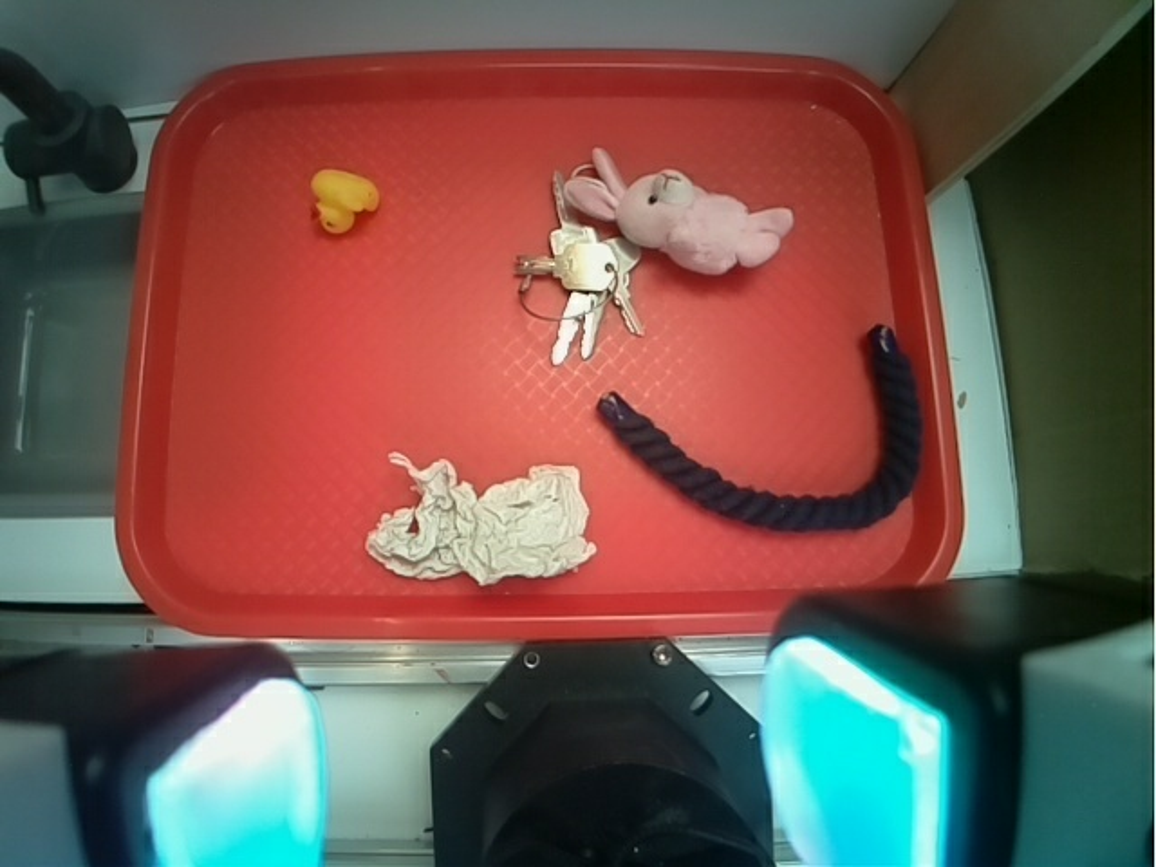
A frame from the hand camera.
Question: A point further along the ray from the pink plush animal past the yellow duck lies on which side of the yellow duck, left or right?
Answer: left

Question: Would sliding the pink plush animal leftward in the image start closing the horizontal gap to the yellow duck?
Answer: yes

Question: If a sorter got both items wrong, which would it have put in the 'large' bin: the red tray at (237, 468) or the yellow duck?
Answer: the yellow duck

Question: Which would leave more of the scene visible when the robot holds it up to its camera, the yellow duck or the red tray at (237, 468)?
Answer: the yellow duck

